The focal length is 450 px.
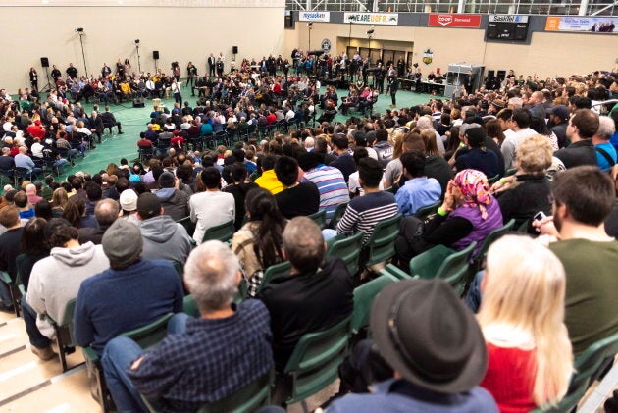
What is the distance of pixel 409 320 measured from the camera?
127 cm

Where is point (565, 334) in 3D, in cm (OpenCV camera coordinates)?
(96, 48, 167)

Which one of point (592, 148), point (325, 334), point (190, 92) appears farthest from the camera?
point (190, 92)

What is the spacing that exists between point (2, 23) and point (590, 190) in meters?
22.8

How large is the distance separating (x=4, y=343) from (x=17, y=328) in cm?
28

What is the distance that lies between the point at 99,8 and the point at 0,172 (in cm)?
1414

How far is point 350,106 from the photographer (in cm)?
1700

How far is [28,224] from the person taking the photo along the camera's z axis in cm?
366

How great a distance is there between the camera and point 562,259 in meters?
2.04

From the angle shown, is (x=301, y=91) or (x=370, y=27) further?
(x=370, y=27)

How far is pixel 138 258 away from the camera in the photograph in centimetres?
262

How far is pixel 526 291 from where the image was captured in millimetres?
1566

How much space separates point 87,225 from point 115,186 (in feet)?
7.59

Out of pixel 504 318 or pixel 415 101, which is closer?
pixel 504 318

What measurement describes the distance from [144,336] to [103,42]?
22470 millimetres

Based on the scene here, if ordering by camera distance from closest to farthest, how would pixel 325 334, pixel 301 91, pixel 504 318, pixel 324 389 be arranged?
pixel 504 318 → pixel 325 334 → pixel 324 389 → pixel 301 91

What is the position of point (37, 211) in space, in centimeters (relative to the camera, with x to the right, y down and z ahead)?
(-275, 5, 454)

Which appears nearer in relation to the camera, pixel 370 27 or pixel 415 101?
pixel 415 101

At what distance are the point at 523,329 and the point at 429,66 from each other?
24370 millimetres

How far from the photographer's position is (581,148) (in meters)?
4.44

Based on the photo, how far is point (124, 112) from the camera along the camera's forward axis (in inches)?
693

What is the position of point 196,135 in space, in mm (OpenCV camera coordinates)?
(-3115, -1959, 12406)

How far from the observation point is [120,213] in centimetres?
468
